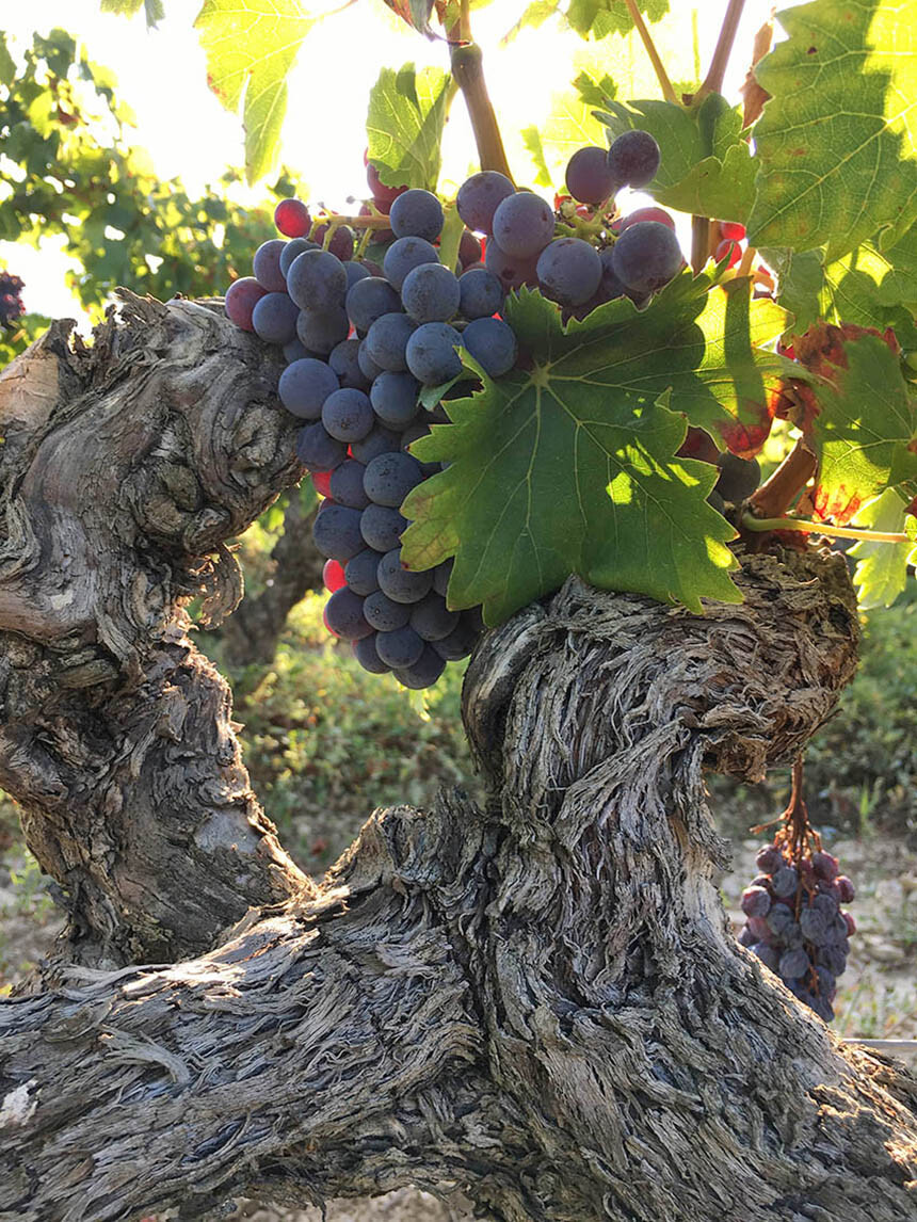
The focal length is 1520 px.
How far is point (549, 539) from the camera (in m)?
0.399
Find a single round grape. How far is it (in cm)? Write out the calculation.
Pixel: (646, 257)
Edge pixels: (627, 287), (666, 225)
Span in pixels = √((666 - 627)² + (287 - 225)²) = 73 px
Real span ≈ 1.8 cm
Distance from the camera = focal length · real span / span in pixels = 1520 · 1.8 / 73 = 37.5 cm
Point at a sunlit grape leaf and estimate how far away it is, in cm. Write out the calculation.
Pixel: (593, 456)
Edge pixels: (450, 584), (747, 312)
Span in pixels = √((747 - 450)² + (584 - 312)²) = 403 px
Real span ≈ 10.3 cm
Distance from the camera = focal length · real span / span in pixels = 1520 · 10.3 / 403 = 38.8 cm
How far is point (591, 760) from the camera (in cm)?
39.5
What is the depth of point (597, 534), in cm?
39.9
